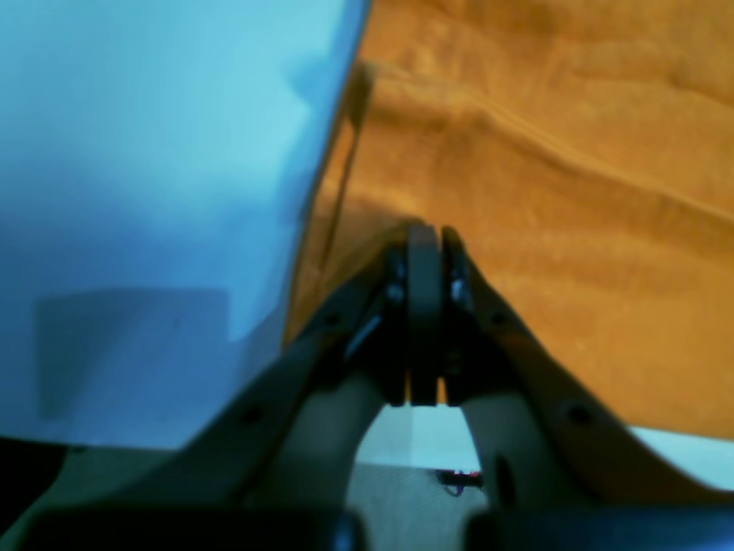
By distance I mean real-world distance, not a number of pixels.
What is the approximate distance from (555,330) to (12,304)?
17.8 centimetres

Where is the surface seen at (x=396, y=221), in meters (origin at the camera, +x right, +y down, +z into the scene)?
(0.010, -0.018, 0.140)

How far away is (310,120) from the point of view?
0.425ft

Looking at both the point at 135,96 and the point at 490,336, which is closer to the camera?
the point at 490,336

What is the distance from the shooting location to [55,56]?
12.3 cm

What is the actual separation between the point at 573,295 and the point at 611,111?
0.070 m

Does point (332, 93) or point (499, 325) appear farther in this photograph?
point (332, 93)

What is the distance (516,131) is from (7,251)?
160 mm

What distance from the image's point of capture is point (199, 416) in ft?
0.474

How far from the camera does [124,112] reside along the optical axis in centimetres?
12.7

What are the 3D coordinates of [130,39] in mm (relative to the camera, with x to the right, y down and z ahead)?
(-65, -65, 123)

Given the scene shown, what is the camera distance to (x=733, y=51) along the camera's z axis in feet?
0.461

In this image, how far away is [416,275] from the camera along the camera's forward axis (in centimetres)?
9.7

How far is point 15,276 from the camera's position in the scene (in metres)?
0.135

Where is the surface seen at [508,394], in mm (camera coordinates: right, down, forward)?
(25, 21, 70)

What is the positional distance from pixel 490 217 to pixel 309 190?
0.062 meters

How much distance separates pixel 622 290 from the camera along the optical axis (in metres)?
0.148

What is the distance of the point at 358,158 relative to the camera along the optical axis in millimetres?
135

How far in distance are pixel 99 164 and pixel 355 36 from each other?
83mm

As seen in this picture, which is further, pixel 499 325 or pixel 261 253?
pixel 261 253

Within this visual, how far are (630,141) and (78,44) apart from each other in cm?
17.9
